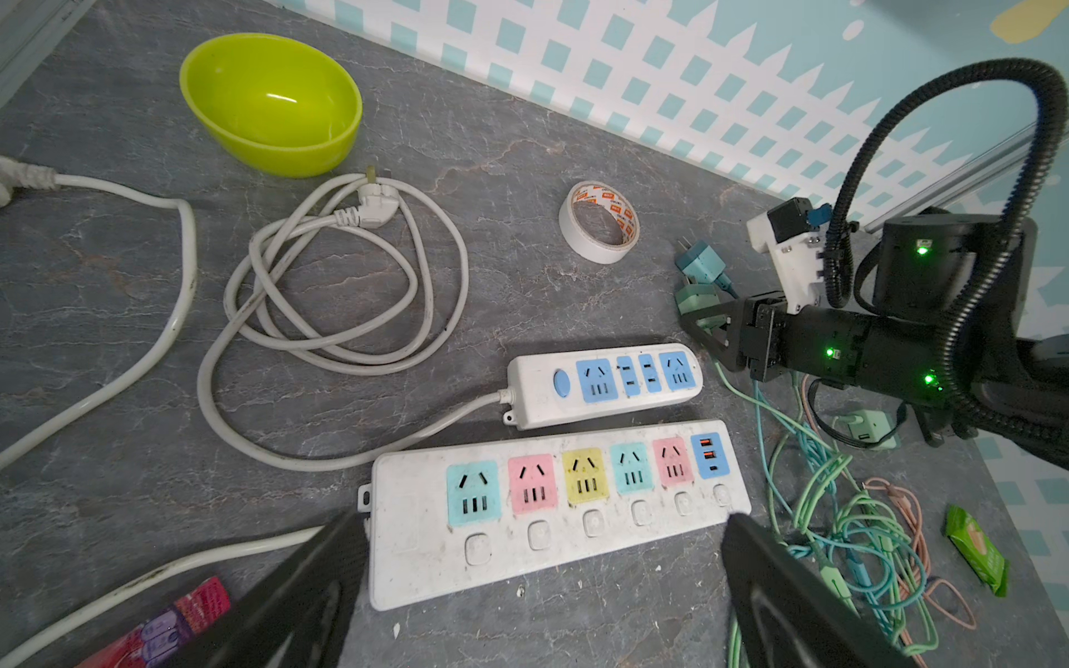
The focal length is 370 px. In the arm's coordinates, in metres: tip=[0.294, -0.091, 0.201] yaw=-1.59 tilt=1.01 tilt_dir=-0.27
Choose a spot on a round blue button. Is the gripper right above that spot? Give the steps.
Round blue button: pixel (562, 383)
Where the gripper would land: (441, 536)
Offset right in the image ≈ 0.081 m
Offset up in the image ≈ 0.100 m
Image right, in the arm's axes = (cos(yaw), sin(yaw)) = (cos(-1.59), sin(-1.59)) = (-0.019, -1.000)
Image up, in the arm's axes = (-sin(yaw), cos(yaw)) = (1.000, -0.019)
Move = offset right · image right + offset up · image up = 0.081 · (-0.019, -1.000) + 0.100 · (1.000, -0.019) = (0.098, -0.083) m
New position = tip + move = (0.294, -0.091) + (0.098, -0.083) = (0.392, -0.174) m
Distance to move = √(0.098² + (-0.083)²) = 0.128 m
Lined up (within 0.02 m)? 0.128 ≥ 0.02, so no
